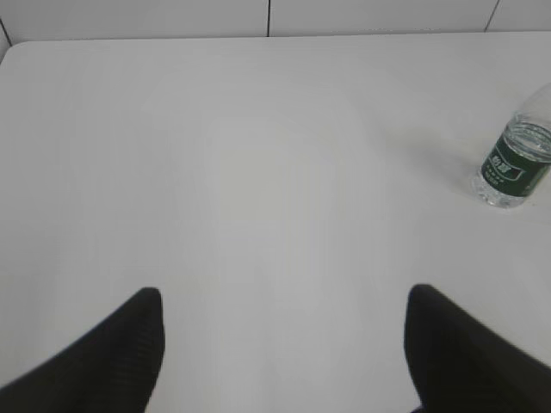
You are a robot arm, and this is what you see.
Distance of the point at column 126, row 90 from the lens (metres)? 0.58 metres.
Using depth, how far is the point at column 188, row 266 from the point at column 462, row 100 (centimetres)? 45 centimetres.
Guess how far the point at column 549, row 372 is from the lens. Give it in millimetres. 77 millimetres.
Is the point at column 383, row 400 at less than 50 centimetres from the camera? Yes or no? Yes.
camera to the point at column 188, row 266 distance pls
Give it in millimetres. 398 millimetres.
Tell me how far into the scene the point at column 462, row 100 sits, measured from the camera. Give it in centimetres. 61 centimetres.
